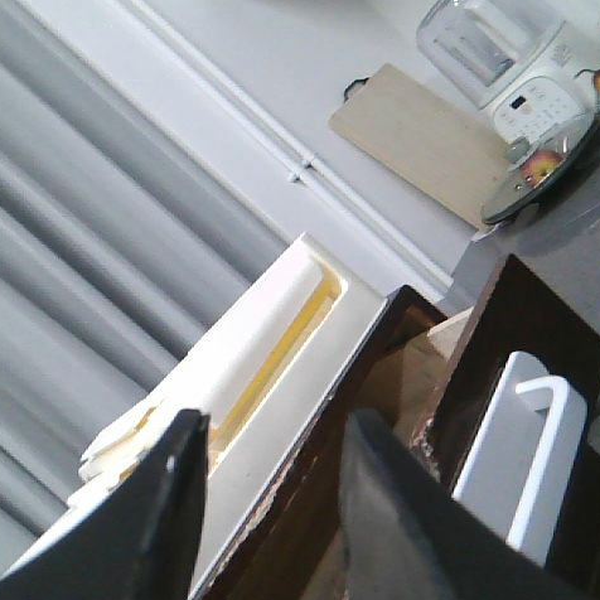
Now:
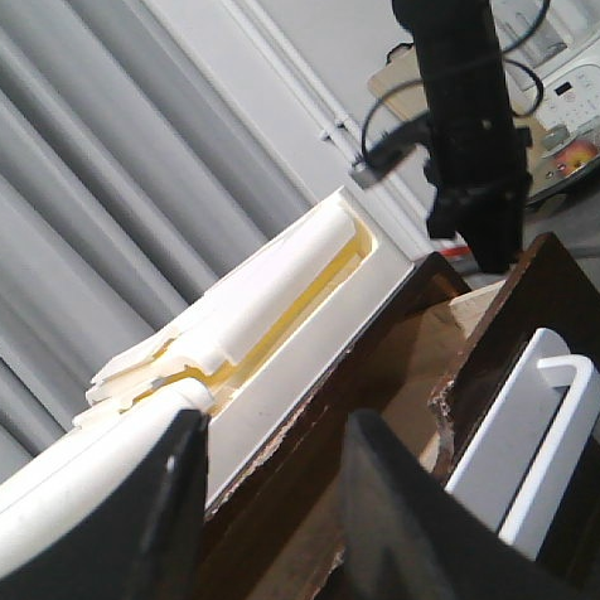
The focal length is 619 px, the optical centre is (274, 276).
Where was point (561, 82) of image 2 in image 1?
[515, 97]
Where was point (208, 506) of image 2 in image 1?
[205, 581]
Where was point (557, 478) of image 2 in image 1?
[547, 507]
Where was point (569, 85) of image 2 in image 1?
[523, 98]
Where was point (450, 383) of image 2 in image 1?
[429, 422]
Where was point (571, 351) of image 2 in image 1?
[548, 371]
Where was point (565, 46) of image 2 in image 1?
[512, 62]
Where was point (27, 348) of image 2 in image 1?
[19, 431]
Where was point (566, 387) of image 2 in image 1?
[546, 410]
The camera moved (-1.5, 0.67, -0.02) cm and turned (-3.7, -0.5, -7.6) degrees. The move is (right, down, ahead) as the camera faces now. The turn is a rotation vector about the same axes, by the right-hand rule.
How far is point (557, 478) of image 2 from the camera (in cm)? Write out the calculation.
In image 1: (547, 507)
Lens distortion: small
Without the rotation = (547, 507) rotated by (3.7, 0.5, 7.6) degrees = (517, 497)
Disparity in x = 517 - 557 = -40 px
Pixels from centre = 517 - 274 = 243 px
Depth = (focal length * move right - pixels from centre * move ahead) / disparity = (619 * (-1.5) - 243 * (-0.02)) / (-40) = (-928.5 - (-4.86)) / (-40) = -923.64 / (-40) = 23.1 cm
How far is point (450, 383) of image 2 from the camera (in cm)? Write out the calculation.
In image 1: (429, 422)
Lens distortion: small
Without the rotation = (429, 422) rotated by (3.7, 0.5, 7.6) degrees = (415, 400)
Disparity in x = 415 - 450 = -35 px
Pixels from centre = 415 - 274 = 141 px
Depth = (focal length * move right - pixels from centre * move ahead) / disparity = (619 * (-1.5) - 141 * (-0.02)) / (-35) = (-928.5 - (-2.82)) / (-35) = -925.68 / (-35) = 26.4 cm
